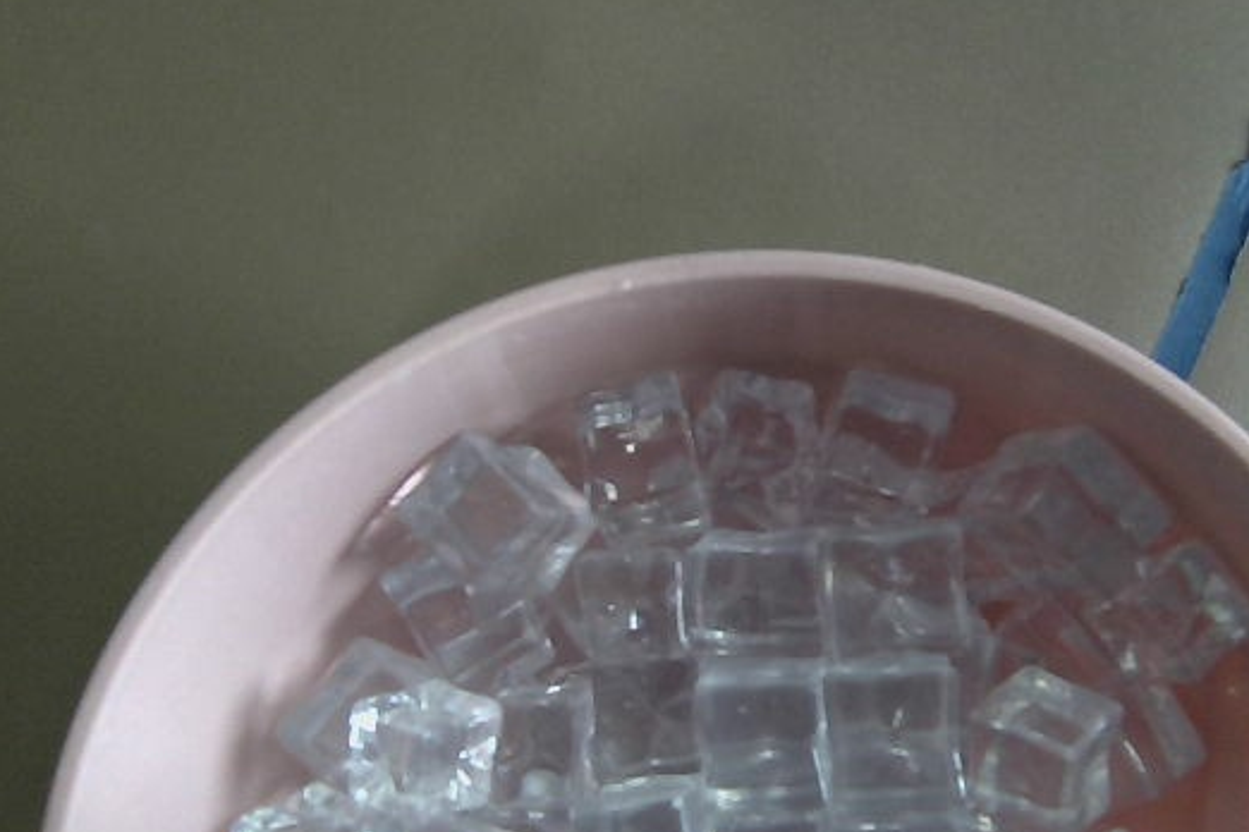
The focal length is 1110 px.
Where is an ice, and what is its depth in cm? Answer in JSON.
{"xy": [637, 431], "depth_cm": 19.8}
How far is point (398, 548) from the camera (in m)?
0.196
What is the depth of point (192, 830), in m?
0.179
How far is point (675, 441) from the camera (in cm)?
19.9
